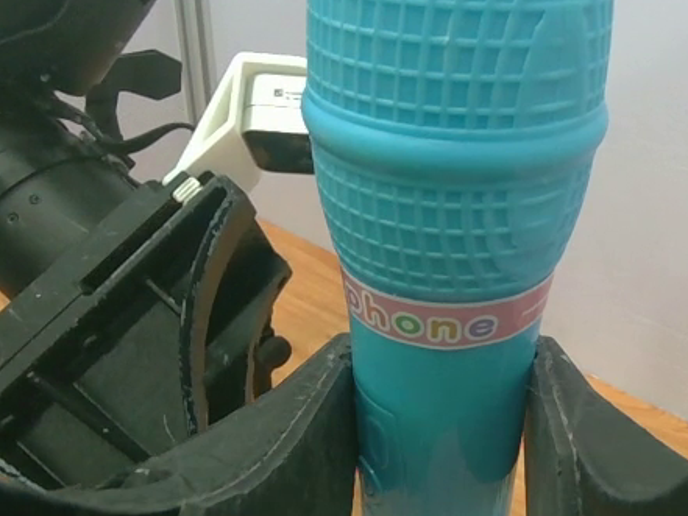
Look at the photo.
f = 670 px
(1) Is the point at <610, 161> in excess of 0.8 meters from the lens?
Solution: no
(2) Using depth, how far is the point at <325, 35> from the point at <289, 184>?
Solution: 0.829 meters
(3) What's the depth to the point at <470, 150>?
Solution: 0.082 meters
